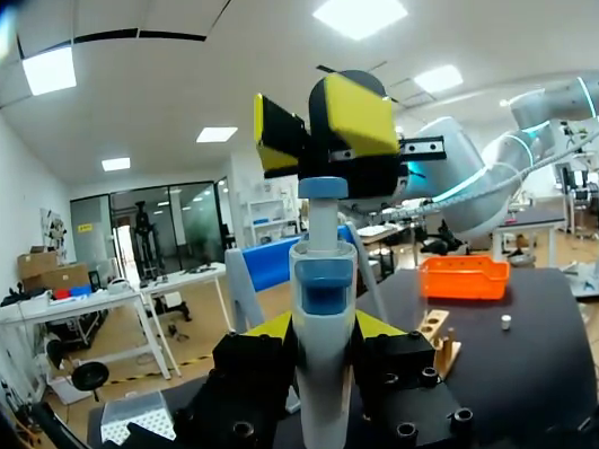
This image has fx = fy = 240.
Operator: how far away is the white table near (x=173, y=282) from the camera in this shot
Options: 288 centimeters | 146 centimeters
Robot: 146 centimeters
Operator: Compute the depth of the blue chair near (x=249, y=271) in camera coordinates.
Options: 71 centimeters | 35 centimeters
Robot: 35 centimeters
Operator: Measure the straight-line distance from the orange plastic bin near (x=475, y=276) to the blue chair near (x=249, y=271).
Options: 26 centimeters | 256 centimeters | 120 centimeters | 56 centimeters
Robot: 56 centimeters
